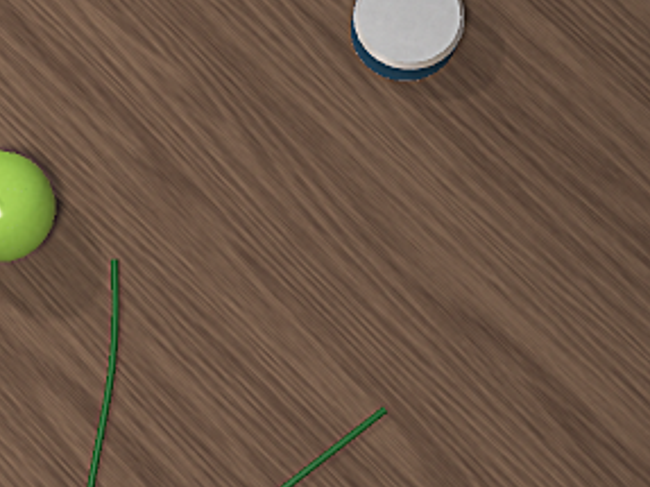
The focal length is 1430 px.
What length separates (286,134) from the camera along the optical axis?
113.7 cm

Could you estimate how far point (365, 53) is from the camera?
1.13 meters

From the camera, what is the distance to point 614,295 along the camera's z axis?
44.29 inches

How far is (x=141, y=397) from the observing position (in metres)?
1.08

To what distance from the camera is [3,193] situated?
40.56 inches
